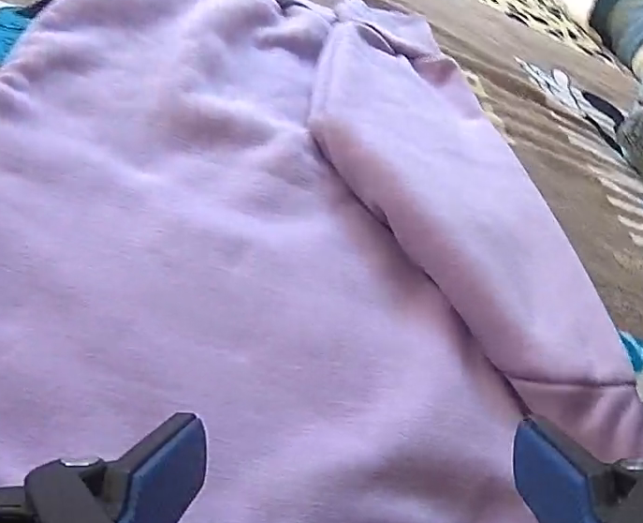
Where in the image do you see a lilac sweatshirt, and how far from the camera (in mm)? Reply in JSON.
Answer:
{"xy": [133, 189], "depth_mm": 255}

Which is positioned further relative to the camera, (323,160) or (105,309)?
(323,160)

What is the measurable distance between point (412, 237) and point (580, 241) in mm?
180

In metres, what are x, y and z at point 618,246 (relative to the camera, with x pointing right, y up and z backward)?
(0.202, 0.010, -0.446)

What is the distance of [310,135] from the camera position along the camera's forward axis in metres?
0.330

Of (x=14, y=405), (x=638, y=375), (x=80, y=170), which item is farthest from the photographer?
(x=638, y=375)

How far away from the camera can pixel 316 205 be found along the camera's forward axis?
0.985 ft

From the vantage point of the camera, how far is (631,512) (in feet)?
0.271

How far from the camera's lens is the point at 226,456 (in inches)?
7.62

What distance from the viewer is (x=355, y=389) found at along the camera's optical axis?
0.237 meters

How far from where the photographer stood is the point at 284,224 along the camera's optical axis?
0.932 ft

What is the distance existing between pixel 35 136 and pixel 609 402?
0.807ft

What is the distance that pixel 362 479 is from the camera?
211mm

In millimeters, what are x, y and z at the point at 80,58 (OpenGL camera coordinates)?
(-112, 93, -300)

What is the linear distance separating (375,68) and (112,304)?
24.8cm

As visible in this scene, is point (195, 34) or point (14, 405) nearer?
point (14, 405)

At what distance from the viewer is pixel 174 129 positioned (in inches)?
11.79

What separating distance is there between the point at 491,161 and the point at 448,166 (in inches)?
1.63
